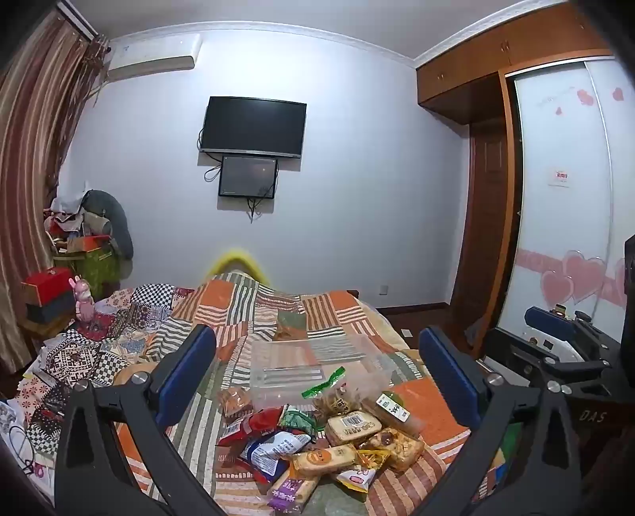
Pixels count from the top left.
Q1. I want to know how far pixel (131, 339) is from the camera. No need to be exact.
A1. Approx. 66 centimetres.

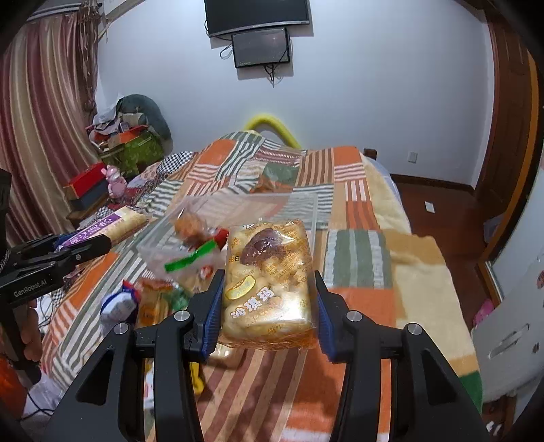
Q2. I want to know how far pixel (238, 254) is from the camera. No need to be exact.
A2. Approx. 11 centimetres.

